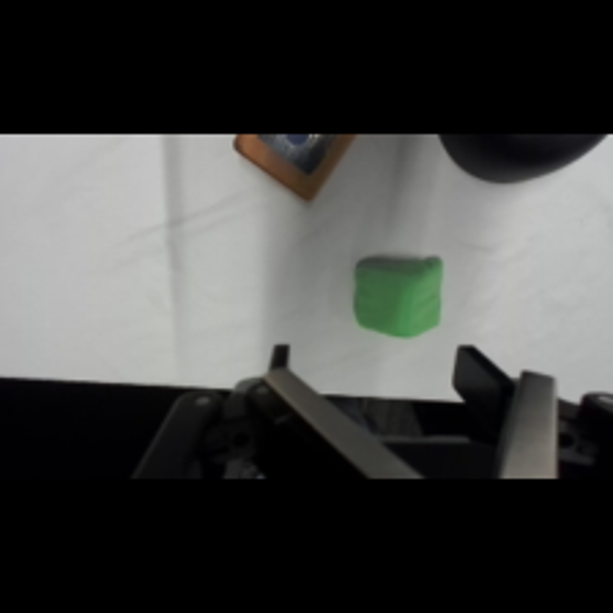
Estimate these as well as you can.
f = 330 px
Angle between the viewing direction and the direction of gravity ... 21°
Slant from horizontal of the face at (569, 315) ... 0°
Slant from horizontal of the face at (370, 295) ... 36°
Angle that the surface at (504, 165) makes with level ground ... 67°
